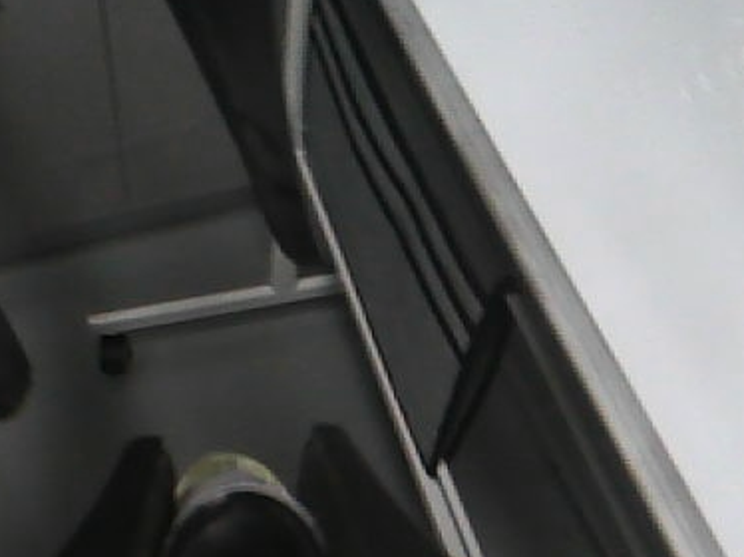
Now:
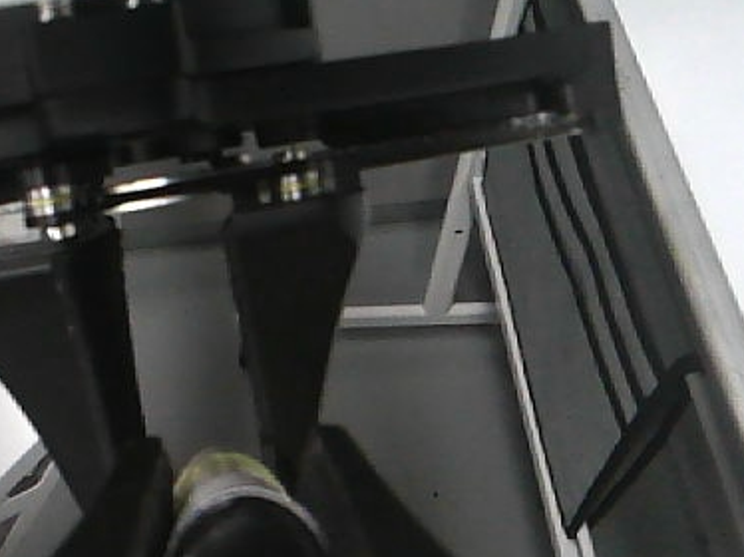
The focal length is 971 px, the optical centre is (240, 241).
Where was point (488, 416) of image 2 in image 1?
[346, 382]
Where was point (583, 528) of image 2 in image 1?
[442, 464]
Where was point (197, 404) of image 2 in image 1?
[61, 420]
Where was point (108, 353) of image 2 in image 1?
moved
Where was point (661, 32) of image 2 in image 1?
out of view
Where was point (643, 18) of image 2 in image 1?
out of view
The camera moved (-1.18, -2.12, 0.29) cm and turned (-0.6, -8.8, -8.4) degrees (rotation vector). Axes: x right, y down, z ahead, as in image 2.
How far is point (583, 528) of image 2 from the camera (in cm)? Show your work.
Same point in image 1: (442, 464)
Lens distortion: small
Without the rotation = (442, 464) rotated by (0.6, 8.8, 8.4) degrees = (566, 502)
Disparity in y = 502 - 528 = -26 px
Pixels from centre = 502 - 241 = 261 px
Depth = (focal length × move down - pixels from centre × move ahead) / disparity = (971 × (-2.12) - 261 × 0.29) / (-26) = (-2058.52 - 75.69) / (-26) = -2134.21 / (-26) = 82.1 cm
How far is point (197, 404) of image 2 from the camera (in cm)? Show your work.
Same point in image 1: (61, 420)
Lens distortion: small
Without the rotation = (61, 420) rotated by (0.6, 8.8, 8.4) degrees = (189, 390)
Disparity in y = 390 - 404 = -14 px
Pixels from centre = 390 - 241 = 149 px
Depth = (focal length × move down - pixels from centre × move ahead) / disparity = (971 × (-2.12) - 149 × 0.29) / (-14) = (-2058.52 - 43.21) / (-14) = -2101.73 / (-14) = 150.1 cm
